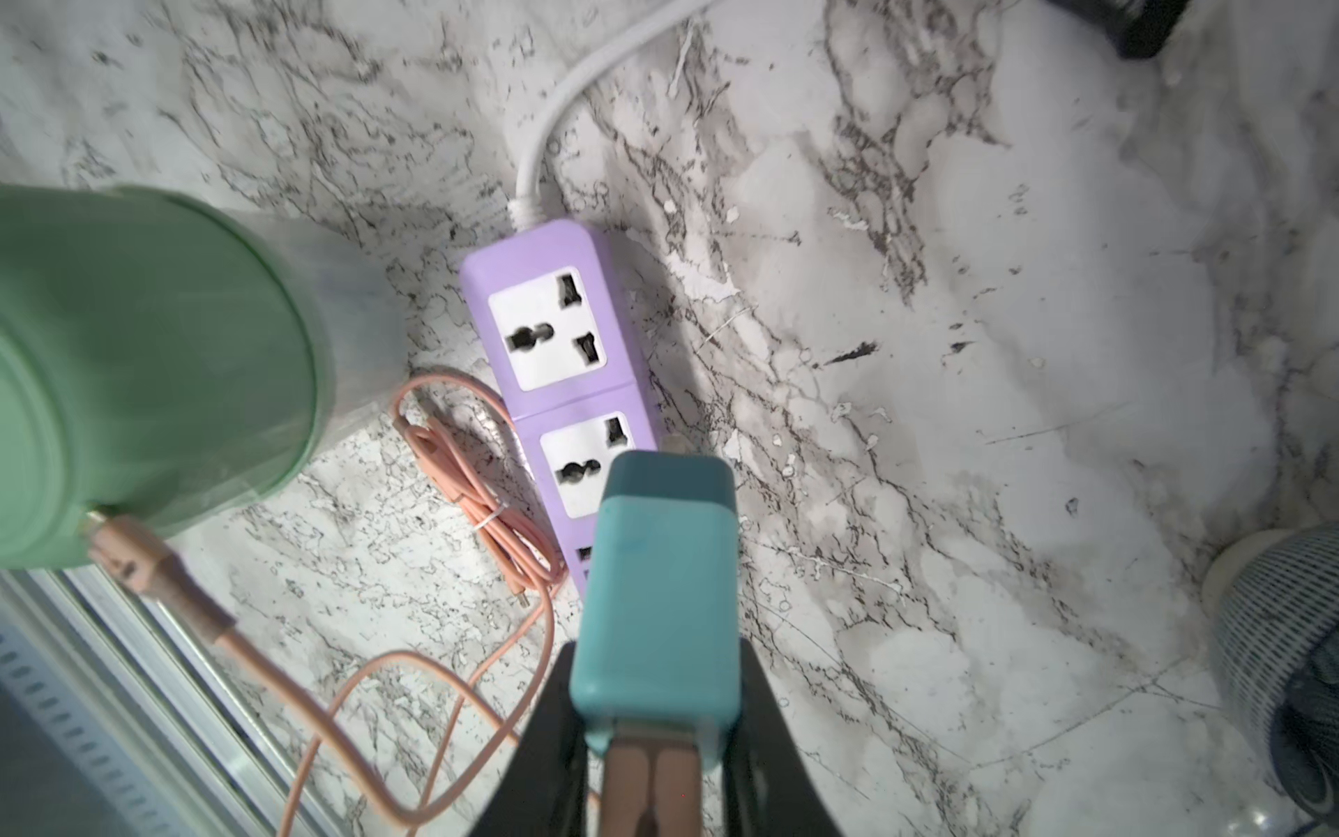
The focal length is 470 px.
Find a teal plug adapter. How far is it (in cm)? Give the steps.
Position in the image: (657, 646)
Edge pixels: (586, 594), (738, 617)
Size in pixels = sqrt((738 - 586)**2 + (617 - 594)**2) = 154 px
Actual size ~ 2.5 cm
Depth = focal length * actual size / size in pixels = 470 * 2.5 / 154 = 7.6 cm
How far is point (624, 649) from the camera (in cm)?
7.2
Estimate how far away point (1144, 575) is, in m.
0.209
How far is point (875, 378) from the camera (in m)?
0.193
